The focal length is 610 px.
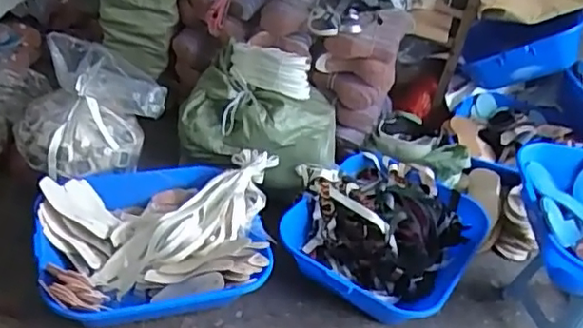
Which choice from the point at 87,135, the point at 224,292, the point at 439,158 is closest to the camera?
the point at 224,292

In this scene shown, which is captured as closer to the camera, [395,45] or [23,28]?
[395,45]

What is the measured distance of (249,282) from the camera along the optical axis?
1582 millimetres

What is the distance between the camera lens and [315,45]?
2009 mm

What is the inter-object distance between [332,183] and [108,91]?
0.723 metres

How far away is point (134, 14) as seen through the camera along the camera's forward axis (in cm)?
201.5

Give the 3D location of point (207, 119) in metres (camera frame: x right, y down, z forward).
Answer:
(-0.262, -0.140, 1.898)

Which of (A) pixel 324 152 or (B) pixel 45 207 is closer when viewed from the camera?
(B) pixel 45 207

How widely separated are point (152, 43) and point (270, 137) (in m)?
0.557

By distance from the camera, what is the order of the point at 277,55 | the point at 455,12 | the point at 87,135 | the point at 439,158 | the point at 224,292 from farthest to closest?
the point at 455,12 → the point at 439,158 → the point at 277,55 → the point at 87,135 → the point at 224,292

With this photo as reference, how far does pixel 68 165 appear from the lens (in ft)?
5.673

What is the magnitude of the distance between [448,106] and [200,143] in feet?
3.915

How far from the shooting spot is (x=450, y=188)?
6.963ft

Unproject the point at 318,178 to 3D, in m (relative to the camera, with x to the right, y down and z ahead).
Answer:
(0.083, 0.045, 1.895)

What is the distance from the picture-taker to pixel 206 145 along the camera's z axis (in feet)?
6.338

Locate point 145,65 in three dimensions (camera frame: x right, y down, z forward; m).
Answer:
(-0.517, -0.349, 2.141)

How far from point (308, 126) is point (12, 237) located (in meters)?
0.975

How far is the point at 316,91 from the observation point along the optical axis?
2022mm

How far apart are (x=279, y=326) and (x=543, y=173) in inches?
35.02

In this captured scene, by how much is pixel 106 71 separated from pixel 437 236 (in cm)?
111.3

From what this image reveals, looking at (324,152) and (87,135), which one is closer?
(87,135)

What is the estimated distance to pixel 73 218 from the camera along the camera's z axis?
5.457ft

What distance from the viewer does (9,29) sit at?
221.3cm
